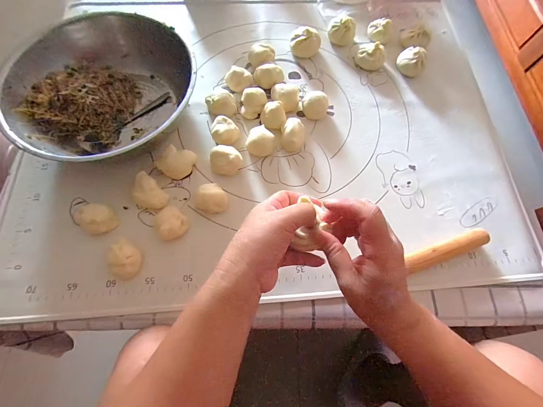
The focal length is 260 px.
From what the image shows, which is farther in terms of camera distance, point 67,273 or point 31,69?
point 31,69

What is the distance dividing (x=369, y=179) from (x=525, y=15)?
1.154m

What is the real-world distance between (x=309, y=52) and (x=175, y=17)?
0.944 feet

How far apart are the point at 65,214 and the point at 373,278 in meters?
0.412

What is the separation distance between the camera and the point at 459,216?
1.274 feet

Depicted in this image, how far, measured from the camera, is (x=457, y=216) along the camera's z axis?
388 millimetres

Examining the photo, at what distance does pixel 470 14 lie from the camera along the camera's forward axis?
1273mm

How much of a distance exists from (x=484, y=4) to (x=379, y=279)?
60.58 inches

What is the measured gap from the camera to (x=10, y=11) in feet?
4.225

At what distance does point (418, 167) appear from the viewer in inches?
16.28

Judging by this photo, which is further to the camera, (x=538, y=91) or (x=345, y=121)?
(x=538, y=91)

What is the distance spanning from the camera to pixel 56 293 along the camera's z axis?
33.1 cm

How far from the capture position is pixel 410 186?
15.81 inches

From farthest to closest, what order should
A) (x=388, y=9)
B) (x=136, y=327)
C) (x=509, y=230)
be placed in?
(x=388, y=9) → (x=509, y=230) → (x=136, y=327)

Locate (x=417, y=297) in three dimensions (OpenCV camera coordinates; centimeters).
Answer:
(20.0, 12.9, 35.1)

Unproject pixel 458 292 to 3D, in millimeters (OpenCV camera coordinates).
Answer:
(257, 121, 350)

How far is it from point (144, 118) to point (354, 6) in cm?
47.7

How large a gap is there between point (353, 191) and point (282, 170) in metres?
0.114

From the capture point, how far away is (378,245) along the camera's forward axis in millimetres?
210

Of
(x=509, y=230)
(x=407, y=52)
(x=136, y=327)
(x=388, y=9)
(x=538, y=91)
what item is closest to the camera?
(x=136, y=327)

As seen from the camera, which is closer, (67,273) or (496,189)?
(67,273)

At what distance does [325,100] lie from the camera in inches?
16.76

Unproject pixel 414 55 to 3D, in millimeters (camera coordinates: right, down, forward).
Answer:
(257, -266, 458)
